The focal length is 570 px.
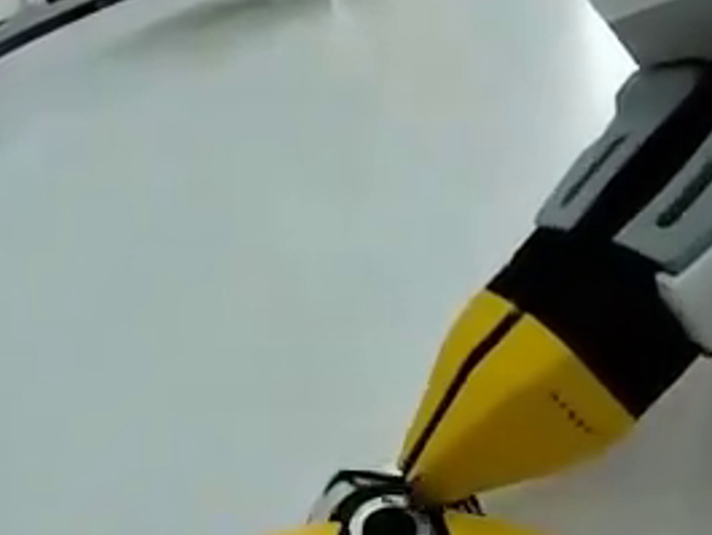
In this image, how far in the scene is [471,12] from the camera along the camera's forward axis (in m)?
0.551

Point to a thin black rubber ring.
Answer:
[345,493]

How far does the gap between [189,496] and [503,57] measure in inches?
15.34

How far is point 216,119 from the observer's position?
0.390 m

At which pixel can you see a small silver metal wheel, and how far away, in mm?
(390, 533), 124 mm

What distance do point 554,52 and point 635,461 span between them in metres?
0.372

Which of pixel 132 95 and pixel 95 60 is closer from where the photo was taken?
pixel 132 95

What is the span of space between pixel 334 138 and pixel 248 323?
158 mm

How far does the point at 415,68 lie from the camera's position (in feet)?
1.384

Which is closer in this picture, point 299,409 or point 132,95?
point 299,409

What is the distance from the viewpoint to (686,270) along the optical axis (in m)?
0.086

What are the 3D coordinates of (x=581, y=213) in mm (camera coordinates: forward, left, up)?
(129, -54, 13)

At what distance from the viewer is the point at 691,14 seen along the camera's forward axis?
106mm

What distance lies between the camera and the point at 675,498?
13.3 centimetres

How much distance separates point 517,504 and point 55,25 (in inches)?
102.03

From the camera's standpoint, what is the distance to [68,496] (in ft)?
0.535

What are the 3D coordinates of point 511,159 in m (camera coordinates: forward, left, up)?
(0.289, -0.082, 0.057)

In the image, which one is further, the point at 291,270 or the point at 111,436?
the point at 291,270

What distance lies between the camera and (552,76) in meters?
0.383
